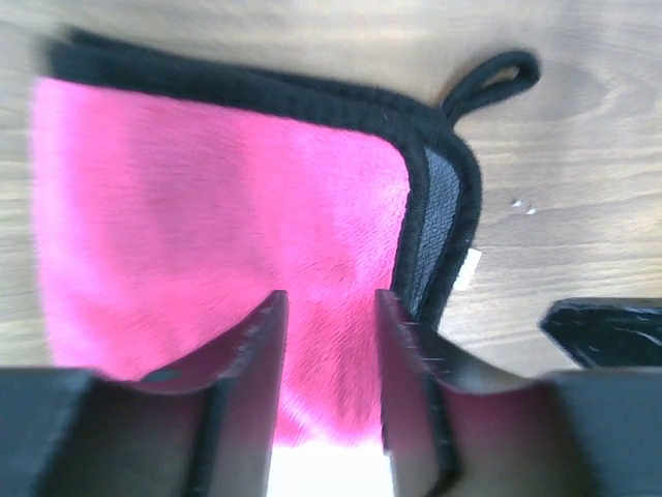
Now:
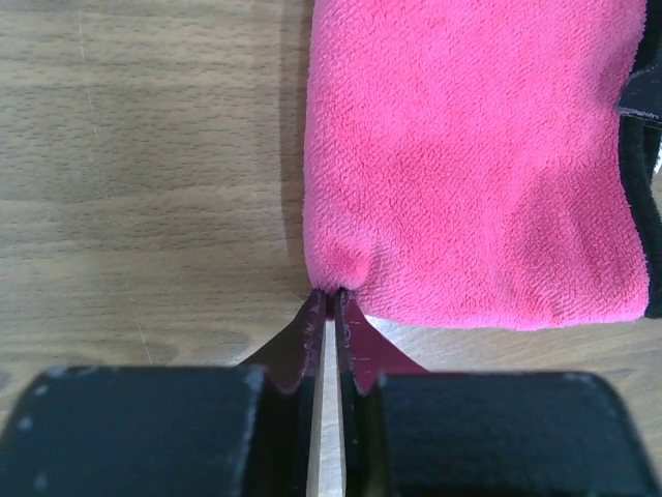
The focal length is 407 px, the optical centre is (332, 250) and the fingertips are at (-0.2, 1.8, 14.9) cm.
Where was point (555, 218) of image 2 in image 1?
[319, 353]
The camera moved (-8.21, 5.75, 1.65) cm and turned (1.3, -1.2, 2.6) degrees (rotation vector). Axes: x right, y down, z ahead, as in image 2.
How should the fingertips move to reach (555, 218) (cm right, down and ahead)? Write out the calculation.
Same point in image 1: (319, 353)
Lens distortion: small
Corrected for the turn = (319, 353) rotated by (-1.3, 1.2, -2.6) degrees = (332, 363)
Parallax in x = 332 - 555 = -223 px
Pixels from centre = 332 - 332 = 0 px
Depth = (focal length * move right - pixels from centre * move ahead) / parallax = (407 * (-8.21) - 0 * 1.65) / (-223) = (-3341.47 - 0) / (-223) = -3341.47 / (-223) = 15.0 cm
Right of the camera = (x - centre x) * depth / focal length = (555 - 332) * 15.0 / 407 = 8.2 cm
Down from the camera = (y - centre y) * depth / focal length = (218 - 250) * 15.0 / 407 = -1.2 cm
From the fingertips = (right, down, depth) - fingertips = (8.2, -1.2, 15.0) - (-0.2, 1.8, 14.9) = (8.4, -3.0, 0.1) cm
Would the fingertips close on that exact spot? no
